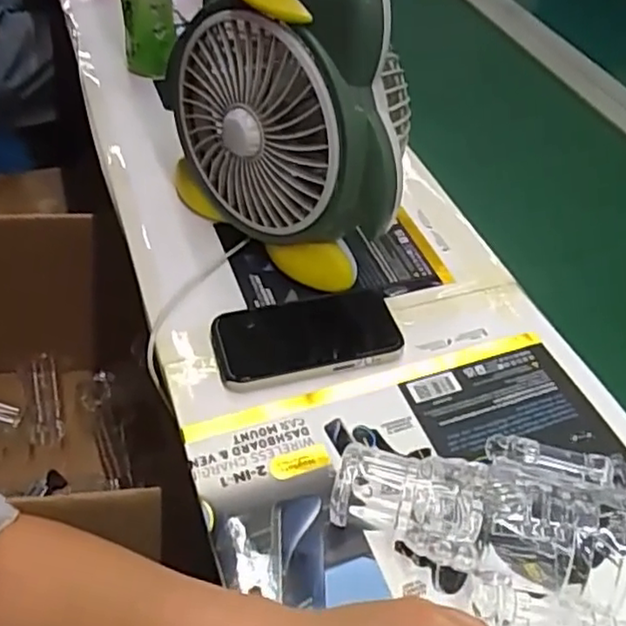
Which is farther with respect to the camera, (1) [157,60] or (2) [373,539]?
(1) [157,60]

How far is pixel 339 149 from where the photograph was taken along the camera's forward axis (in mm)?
525

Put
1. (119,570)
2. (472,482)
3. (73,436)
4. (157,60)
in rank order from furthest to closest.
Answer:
1. (73,436)
2. (157,60)
3. (472,482)
4. (119,570)

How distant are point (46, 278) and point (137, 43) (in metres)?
0.345

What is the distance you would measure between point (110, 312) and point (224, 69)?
1.592ft

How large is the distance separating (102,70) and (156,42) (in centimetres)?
11.8

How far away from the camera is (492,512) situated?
16.07 inches

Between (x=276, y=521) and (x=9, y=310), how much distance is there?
2.275 ft

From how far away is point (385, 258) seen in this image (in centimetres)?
65.0

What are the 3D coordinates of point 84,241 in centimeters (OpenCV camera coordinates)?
(-30.5, -9.5, 89.1)

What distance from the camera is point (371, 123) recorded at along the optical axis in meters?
0.511

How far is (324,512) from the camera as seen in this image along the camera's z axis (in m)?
0.460

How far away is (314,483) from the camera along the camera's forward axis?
1.556 feet

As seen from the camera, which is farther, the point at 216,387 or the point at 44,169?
the point at 44,169

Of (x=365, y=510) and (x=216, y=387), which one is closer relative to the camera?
(x=365, y=510)

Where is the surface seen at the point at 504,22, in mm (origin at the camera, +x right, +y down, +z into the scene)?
(350, -531, 1197)

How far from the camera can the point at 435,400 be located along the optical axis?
1.742ft

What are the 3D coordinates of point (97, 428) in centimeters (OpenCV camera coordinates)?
(-30.6, 16.5, 96.1)

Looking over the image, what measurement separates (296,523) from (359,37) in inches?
13.49

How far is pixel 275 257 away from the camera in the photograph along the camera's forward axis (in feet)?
2.035

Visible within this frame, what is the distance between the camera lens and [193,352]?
541 millimetres

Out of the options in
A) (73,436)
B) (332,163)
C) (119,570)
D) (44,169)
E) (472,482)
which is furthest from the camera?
(44,169)

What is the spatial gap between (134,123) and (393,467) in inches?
22.29
